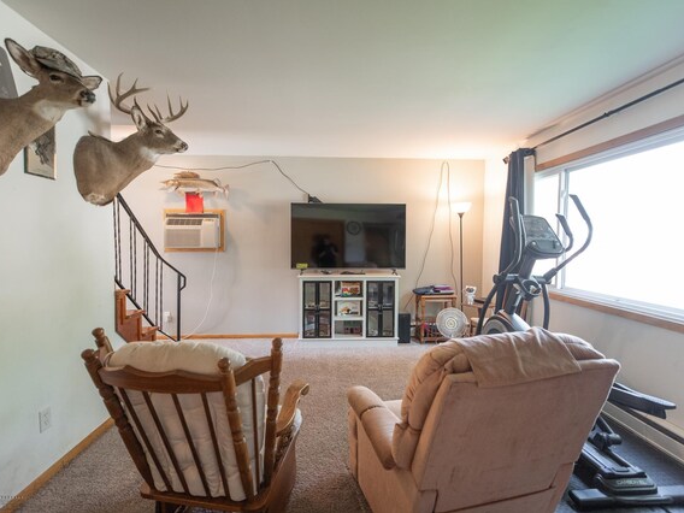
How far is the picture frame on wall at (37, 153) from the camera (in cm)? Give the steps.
Opposite edges: (53, 127), (53, 179)
Actual size ≈ 28.4 cm
Size in pixels = 179 − 127 = 52 px
Focal length ≈ 320 px
Depth = focal length × actual size / size in pixels = 320 × 28.4 / 52 = 174.8 cm
